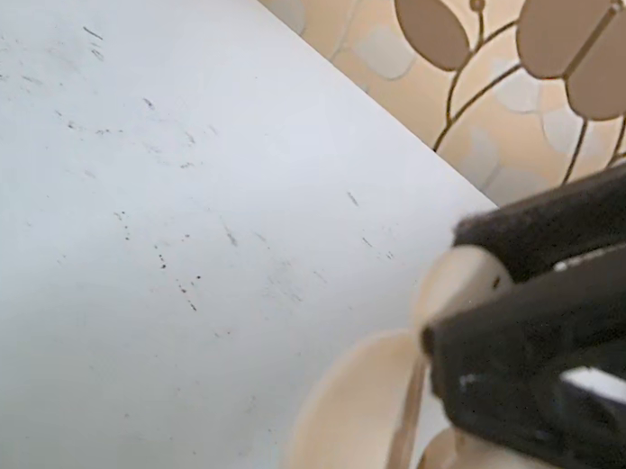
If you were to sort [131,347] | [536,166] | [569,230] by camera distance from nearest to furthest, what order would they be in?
[569,230] → [131,347] → [536,166]

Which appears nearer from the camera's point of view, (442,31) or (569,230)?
(569,230)

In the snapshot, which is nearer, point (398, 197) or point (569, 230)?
point (569, 230)

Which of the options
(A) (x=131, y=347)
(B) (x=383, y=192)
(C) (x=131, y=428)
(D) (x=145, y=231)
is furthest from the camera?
(B) (x=383, y=192)

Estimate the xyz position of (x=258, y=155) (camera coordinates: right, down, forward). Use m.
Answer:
(-0.032, -0.052, 0.441)

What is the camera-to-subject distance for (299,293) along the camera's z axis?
0.359 metres

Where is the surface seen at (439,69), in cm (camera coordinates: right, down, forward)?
(13.6, -16.7, 63.5)

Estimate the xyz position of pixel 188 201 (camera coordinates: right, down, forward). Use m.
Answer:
(-0.064, -0.019, 0.375)

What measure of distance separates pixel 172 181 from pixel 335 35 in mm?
367

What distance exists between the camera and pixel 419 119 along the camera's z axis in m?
0.663

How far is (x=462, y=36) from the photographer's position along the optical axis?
0.611 m

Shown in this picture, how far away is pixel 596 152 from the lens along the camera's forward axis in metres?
0.573

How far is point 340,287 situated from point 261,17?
32.9 centimetres

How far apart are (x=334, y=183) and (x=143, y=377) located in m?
0.218

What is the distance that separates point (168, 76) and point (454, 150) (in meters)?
0.316

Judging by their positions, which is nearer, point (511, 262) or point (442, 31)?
point (511, 262)

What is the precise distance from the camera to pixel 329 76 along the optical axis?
0.588 m

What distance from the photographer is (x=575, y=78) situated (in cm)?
56.3

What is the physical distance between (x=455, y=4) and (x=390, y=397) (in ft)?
1.949

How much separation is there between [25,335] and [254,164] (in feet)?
0.614

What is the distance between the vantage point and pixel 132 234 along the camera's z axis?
1.111 feet

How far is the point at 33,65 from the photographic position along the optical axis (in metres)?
0.401

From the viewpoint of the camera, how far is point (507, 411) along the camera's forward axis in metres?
0.075
